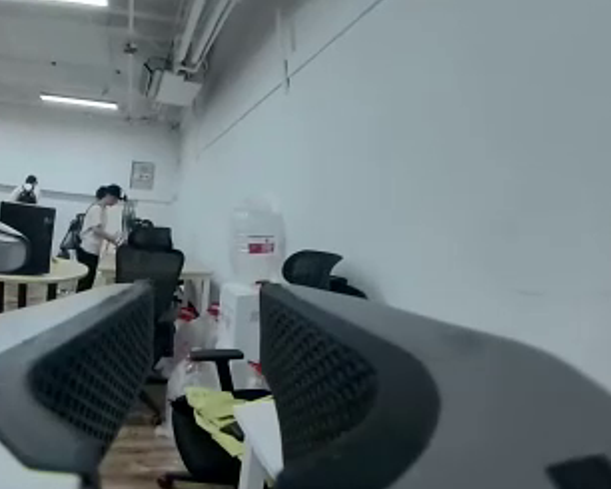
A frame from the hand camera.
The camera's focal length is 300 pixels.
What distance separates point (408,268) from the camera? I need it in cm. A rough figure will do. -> 112 centimeters.
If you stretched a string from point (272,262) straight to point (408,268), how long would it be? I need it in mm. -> 962 millimeters.
